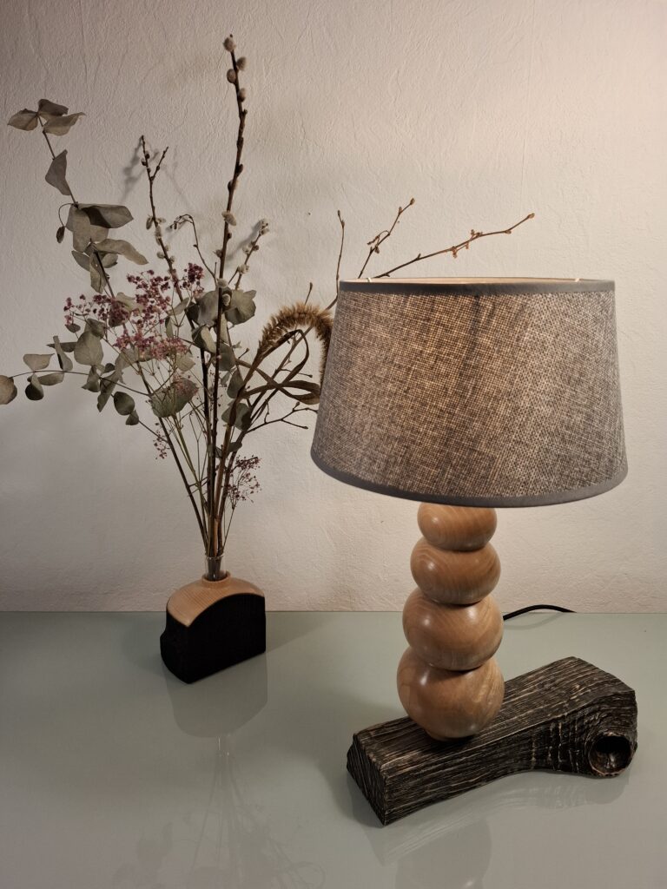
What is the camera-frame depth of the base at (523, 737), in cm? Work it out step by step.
Opposite edges: (347, 769), (638, 707)
Actual size parallel to the image plane ≈ 31.8 cm
Size in pixels = √((638 − 347)² + (769 − 707)²) = 298 px
Focal length ≈ 590 px
Distance from the camera = focal length × actual size ÷ size in pixels = 590 × 31.8 ÷ 298 = 63.0 cm
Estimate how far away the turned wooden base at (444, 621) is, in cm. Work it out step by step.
Opposite edges: (449, 506), (449, 740)
Actual size parallel to the image plane ≈ 22.9 cm
Size in pixels = 740 − 506 = 234 px
Distance from the camera = focal length × actual size ÷ size in pixels = 590 × 22.9 ÷ 234 = 57.7 cm
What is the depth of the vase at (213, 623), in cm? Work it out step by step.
Opposite edges: (202, 578), (202, 679)
Actual size parallel to the image plane ≈ 14.0 cm
Size in pixels = 679 − 578 = 101 px
Distance from the camera = focal length × actual size ÷ size in pixels = 590 × 14.0 ÷ 101 = 81.8 cm
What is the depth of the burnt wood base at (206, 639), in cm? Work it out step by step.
Opposite edges: (160, 652), (266, 625)
Actual size parallel to the image plane ≈ 15.1 cm
Size in pixels = √((266 − 160)² + (652 − 625)²) = 109 px
Distance from the camera = focal length × actual size ÷ size in pixels = 590 × 15.1 ÷ 109 = 81.7 cm
